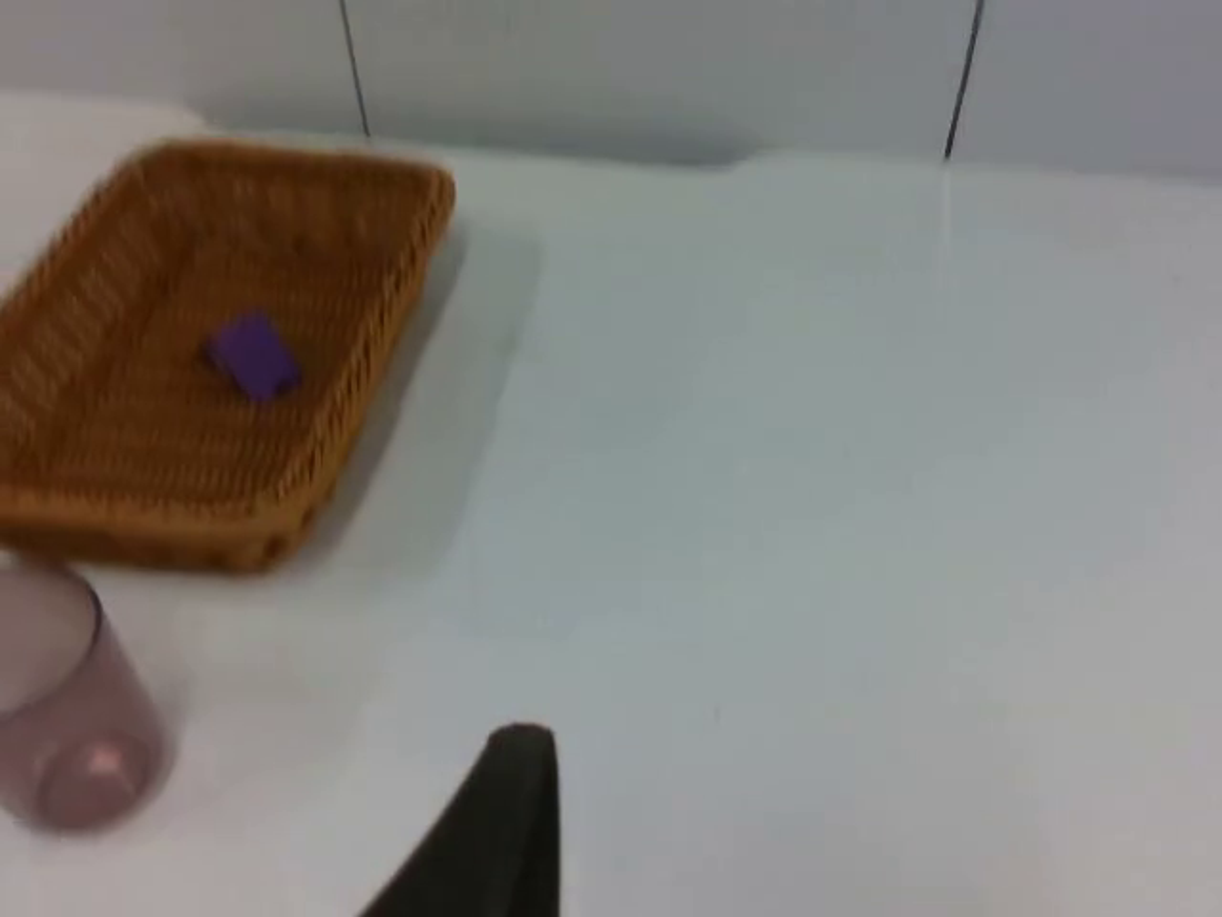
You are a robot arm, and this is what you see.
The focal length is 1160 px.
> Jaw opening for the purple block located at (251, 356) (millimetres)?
35 mm
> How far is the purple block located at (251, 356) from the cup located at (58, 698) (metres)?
0.254 m
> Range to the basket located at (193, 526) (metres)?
0.500 m
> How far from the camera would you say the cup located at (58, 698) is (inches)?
16.0 in
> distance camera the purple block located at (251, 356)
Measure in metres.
0.616 m
